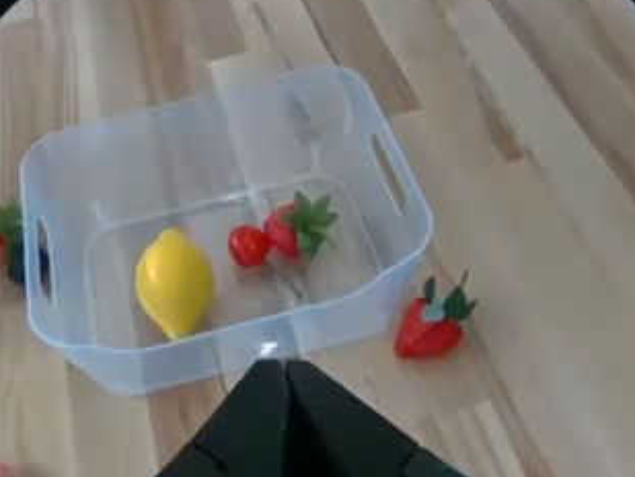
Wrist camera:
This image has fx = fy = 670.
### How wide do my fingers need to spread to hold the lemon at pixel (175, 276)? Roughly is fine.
Approx. 47 millimetres

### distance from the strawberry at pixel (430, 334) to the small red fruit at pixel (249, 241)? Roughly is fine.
Approx. 114 millimetres

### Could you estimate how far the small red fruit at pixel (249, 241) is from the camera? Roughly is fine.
Approx. 389 millimetres

